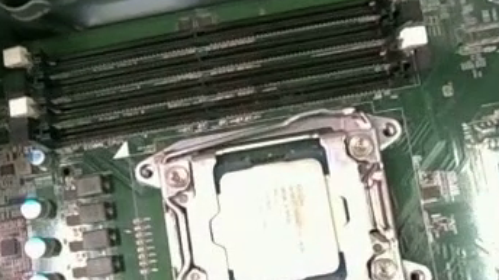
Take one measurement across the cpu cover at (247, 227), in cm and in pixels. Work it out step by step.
Actual span ~ 8.3 cm
Edge pixels: (168, 238), (390, 209)
Span in pixels = sqrt((390 - 168)**2 + (238 - 209)**2) = 224 px
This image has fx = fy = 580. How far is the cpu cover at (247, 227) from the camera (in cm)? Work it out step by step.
Distance from the camera = focal length * actual span / span in pixels = 580 * 8.3 / 224 = 21.5 cm
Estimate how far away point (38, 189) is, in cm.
22.6
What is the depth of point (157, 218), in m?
0.22
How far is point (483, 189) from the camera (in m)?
0.21
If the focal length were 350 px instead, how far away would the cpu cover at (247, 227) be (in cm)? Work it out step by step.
Distance from the camera = focal length * actual span / span in pixels = 350 * 8.3 / 224 = 13.0 cm
